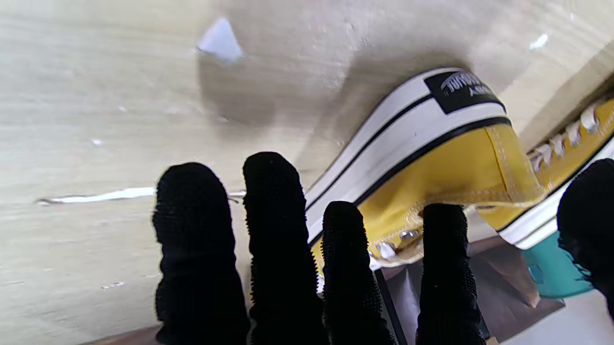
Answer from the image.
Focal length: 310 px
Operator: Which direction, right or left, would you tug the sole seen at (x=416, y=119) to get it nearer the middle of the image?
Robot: Left
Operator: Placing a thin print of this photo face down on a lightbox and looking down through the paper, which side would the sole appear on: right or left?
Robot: Left
